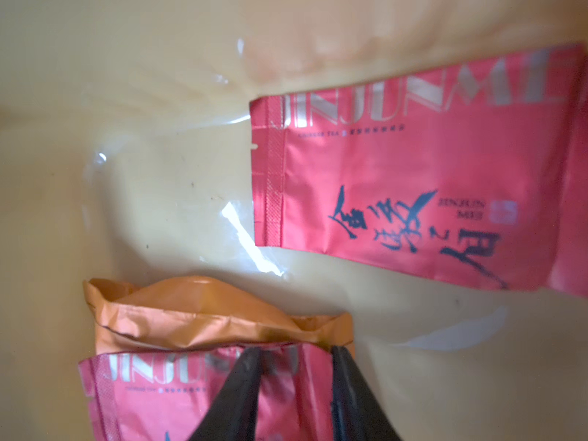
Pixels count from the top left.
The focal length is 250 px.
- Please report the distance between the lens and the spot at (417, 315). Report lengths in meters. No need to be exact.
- The spot at (417, 315) sits about 0.09 m away.
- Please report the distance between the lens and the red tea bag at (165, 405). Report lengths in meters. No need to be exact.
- The red tea bag at (165, 405) sits about 0.09 m away.
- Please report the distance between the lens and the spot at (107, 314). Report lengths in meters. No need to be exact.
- The spot at (107, 314) sits about 0.10 m away.
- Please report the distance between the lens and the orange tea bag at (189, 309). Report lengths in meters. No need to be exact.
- The orange tea bag at (189, 309) sits about 0.10 m away.
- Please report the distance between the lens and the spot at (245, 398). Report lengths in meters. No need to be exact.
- The spot at (245, 398) sits about 0.07 m away.
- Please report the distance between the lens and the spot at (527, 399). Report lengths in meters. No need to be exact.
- The spot at (527, 399) sits about 0.09 m away.
